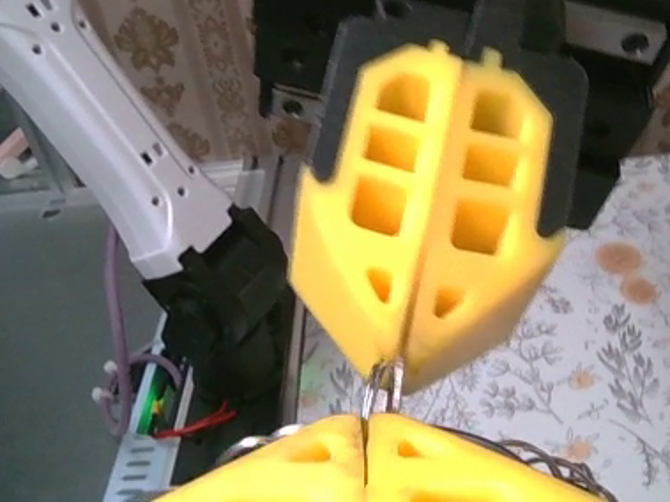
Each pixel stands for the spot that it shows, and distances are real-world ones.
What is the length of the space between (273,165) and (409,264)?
0.669 m

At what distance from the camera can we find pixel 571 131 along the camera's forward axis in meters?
0.134

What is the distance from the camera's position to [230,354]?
478mm

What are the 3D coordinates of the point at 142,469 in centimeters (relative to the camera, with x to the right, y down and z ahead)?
(-13.7, 15.4, 50.9)

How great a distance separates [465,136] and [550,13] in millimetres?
40

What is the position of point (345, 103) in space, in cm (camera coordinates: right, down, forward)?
(0.2, -2.9, 13.4)

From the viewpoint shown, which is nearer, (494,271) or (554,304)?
(494,271)

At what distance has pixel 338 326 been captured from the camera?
13.3cm

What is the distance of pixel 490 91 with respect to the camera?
13.4 centimetres

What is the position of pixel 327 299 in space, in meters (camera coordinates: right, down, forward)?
(-0.001, 0.009, 0.133)

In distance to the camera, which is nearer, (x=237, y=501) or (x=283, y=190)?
(x=237, y=501)

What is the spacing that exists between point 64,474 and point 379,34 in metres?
0.474

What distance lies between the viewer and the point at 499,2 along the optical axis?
144 millimetres

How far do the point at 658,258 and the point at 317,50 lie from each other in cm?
50.4

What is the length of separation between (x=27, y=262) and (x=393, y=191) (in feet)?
2.187

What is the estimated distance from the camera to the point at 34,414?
56.0 cm

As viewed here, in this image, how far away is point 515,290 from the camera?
12.6 cm

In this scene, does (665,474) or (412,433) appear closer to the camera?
(412,433)

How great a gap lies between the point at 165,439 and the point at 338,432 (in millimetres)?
466

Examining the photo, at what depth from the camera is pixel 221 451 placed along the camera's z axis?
0.502 m

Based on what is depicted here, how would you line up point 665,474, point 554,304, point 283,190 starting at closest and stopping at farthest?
point 665,474
point 554,304
point 283,190

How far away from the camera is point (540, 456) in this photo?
435mm

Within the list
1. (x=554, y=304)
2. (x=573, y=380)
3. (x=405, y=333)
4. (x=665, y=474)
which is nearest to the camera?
(x=405, y=333)
